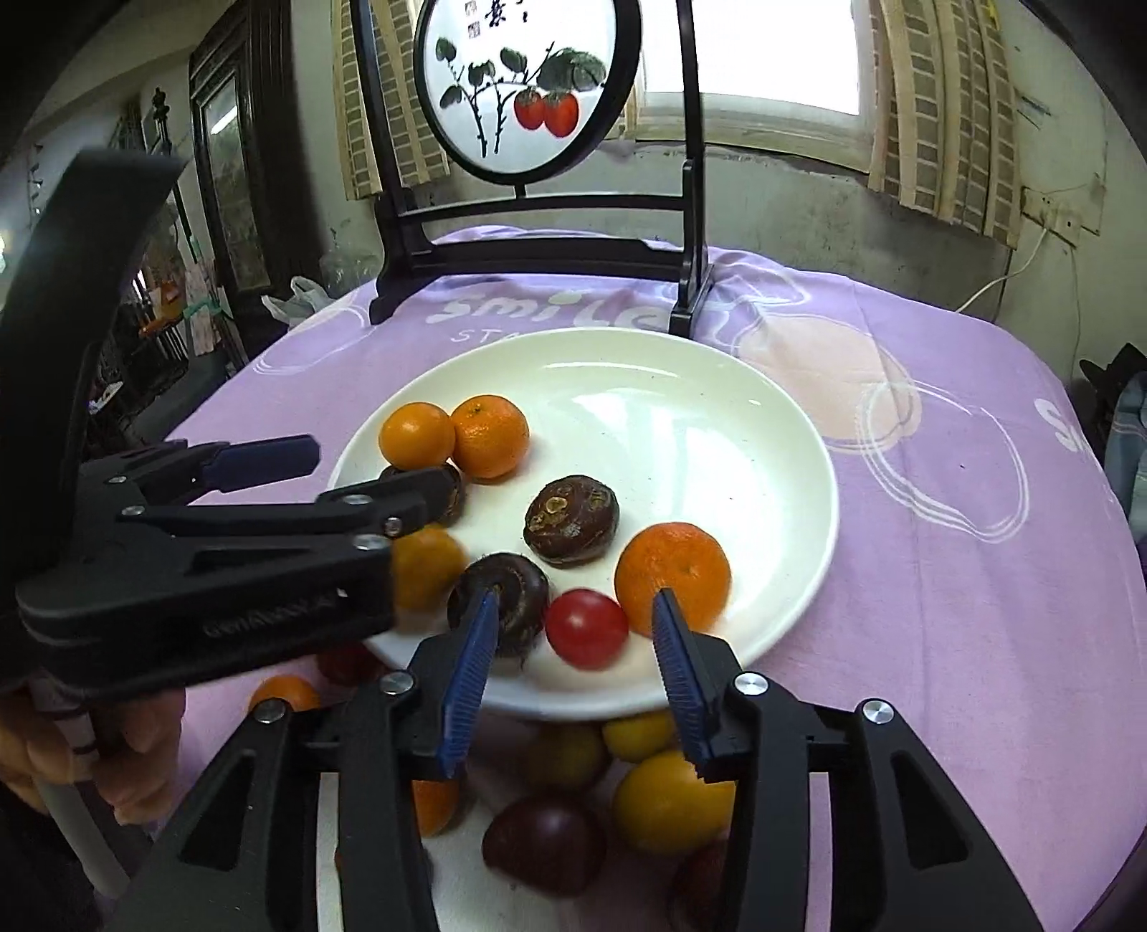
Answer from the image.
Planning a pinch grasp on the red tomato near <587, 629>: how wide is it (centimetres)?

3.0

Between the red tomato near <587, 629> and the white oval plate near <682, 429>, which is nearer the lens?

red tomato

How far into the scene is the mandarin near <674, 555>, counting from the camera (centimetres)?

15.1

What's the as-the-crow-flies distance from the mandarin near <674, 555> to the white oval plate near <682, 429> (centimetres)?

11.8

